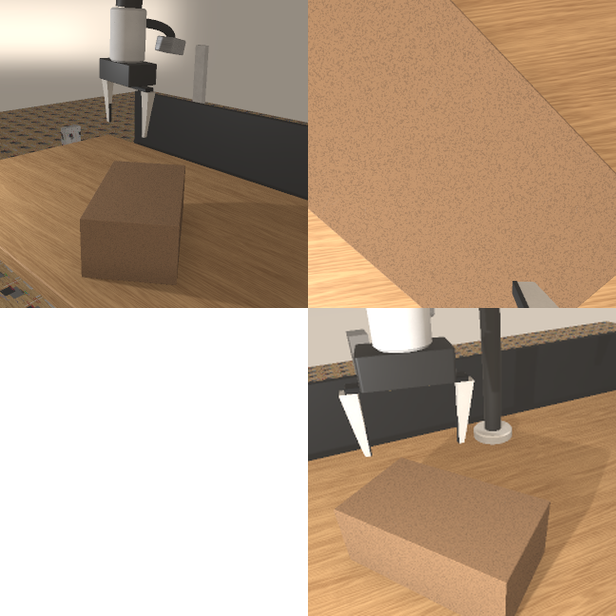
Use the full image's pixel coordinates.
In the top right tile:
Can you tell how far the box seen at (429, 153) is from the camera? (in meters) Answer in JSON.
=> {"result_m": 0.221}
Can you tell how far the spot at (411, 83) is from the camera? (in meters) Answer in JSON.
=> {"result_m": 0.213}
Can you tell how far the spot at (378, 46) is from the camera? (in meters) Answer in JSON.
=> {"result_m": 0.209}
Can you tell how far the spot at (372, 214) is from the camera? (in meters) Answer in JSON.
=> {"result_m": 0.225}
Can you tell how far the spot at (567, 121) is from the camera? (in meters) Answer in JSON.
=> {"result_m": 0.323}
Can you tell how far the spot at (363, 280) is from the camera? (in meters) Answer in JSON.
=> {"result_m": 0.338}
